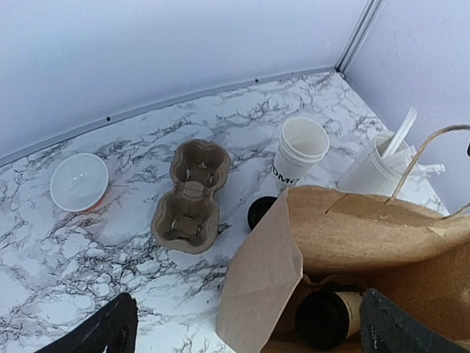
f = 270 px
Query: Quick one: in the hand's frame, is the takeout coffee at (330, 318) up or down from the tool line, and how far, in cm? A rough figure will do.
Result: Move the gripper 21 centimeters down.
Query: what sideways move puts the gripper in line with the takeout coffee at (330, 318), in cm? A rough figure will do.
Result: Just about 11 centimeters to the right.
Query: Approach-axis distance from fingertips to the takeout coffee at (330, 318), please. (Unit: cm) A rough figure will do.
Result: 13 centimeters forward.
